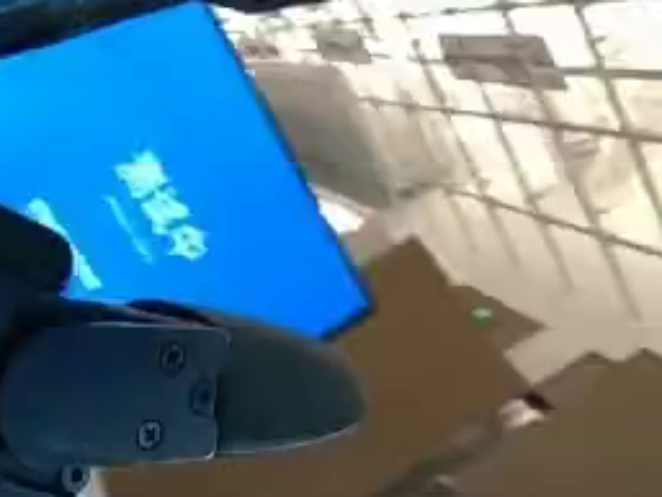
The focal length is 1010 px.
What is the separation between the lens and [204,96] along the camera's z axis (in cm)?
122.7

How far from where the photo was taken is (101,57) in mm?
1183

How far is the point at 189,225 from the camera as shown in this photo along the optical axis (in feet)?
4.005

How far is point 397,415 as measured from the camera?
11.668ft

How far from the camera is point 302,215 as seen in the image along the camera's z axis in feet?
4.171

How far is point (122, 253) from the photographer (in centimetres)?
119.2

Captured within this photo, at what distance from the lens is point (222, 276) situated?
1236 mm

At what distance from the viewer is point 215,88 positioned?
1232 millimetres

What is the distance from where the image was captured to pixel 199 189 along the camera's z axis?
1224 mm
